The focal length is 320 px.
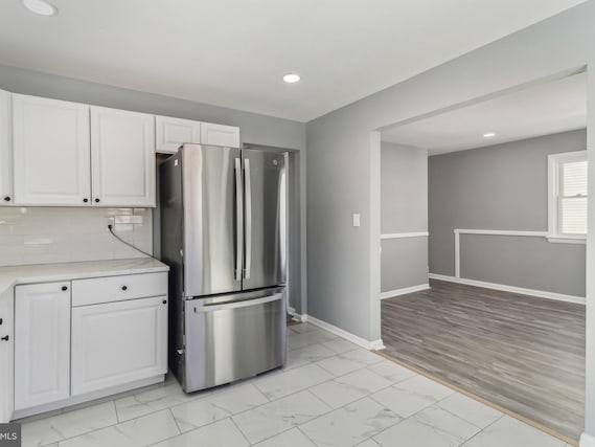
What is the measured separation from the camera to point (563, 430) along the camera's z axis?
199cm

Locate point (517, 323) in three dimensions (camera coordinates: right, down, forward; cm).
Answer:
(255, 117, 388)

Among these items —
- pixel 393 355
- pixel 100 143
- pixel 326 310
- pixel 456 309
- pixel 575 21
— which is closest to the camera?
pixel 575 21

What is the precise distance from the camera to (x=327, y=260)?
3671 millimetres

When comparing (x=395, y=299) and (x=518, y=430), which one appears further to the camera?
(x=395, y=299)

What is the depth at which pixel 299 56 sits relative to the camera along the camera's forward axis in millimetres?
2320

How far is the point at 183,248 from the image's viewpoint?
7.40 feet

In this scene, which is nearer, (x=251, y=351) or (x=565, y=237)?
(x=251, y=351)

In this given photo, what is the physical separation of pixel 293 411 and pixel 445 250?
5.11m

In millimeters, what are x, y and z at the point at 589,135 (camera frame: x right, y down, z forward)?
(1545, -466, 1787)

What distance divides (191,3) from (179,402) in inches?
98.1

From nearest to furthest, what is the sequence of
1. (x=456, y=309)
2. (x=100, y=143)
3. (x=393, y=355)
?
(x=100, y=143) < (x=393, y=355) < (x=456, y=309)

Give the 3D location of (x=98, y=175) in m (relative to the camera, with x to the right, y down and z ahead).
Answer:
(-1.51, -0.36, 2.38)

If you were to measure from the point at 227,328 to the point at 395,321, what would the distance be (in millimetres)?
2354

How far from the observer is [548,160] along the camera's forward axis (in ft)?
16.2

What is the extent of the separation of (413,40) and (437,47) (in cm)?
22

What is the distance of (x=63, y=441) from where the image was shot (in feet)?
5.87

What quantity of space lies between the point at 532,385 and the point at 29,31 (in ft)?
13.8

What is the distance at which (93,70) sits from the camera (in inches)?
95.1

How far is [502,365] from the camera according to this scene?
2.83 m

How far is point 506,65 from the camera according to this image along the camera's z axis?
6.91 ft

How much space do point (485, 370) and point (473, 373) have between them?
5.6 inches

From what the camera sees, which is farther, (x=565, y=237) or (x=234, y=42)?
(x=565, y=237)
